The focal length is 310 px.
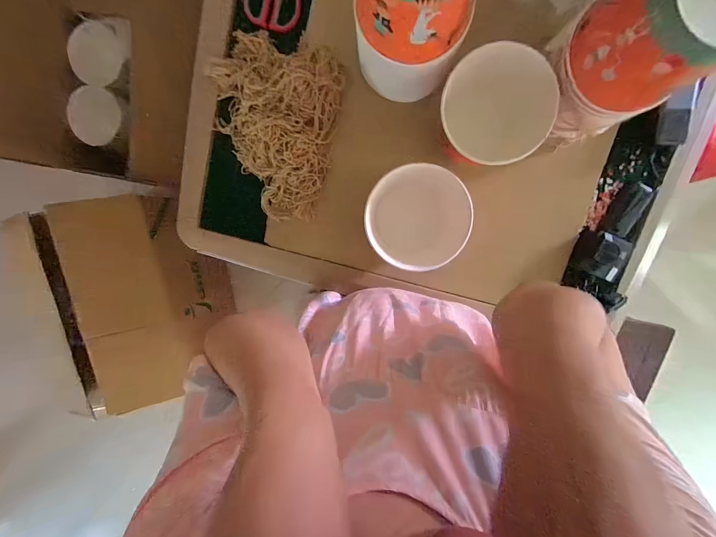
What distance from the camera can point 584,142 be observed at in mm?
533

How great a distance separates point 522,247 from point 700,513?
1.794ft

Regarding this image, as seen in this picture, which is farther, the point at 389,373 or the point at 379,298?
the point at 379,298

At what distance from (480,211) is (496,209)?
0.035 meters

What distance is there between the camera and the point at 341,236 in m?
0.644

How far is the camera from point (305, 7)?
55.5cm

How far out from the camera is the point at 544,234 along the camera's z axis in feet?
2.095

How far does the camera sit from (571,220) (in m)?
0.595

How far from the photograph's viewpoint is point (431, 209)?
547 millimetres

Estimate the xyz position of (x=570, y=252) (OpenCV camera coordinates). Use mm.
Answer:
(422, -32, 609)

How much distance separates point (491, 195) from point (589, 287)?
0.895 feet

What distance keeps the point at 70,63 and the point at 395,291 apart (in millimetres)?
1137

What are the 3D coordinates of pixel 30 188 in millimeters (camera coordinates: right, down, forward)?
(-1077, -264, 1009)

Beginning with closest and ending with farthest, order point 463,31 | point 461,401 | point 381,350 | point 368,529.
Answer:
1. point 368,529
2. point 461,401
3. point 381,350
4. point 463,31

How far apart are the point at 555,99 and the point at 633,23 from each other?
110mm

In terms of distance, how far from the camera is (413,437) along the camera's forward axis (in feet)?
0.837

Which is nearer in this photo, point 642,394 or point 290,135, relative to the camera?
point 290,135

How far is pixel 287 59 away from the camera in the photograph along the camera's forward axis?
525 mm

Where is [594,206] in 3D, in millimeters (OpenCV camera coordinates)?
(461, -121, 598)

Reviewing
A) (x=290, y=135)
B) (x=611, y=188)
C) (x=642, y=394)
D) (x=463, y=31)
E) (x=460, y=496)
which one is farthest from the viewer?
(x=642, y=394)

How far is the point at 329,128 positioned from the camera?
570 millimetres

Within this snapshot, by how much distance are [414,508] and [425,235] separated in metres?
0.438

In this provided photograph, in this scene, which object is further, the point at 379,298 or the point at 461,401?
the point at 379,298
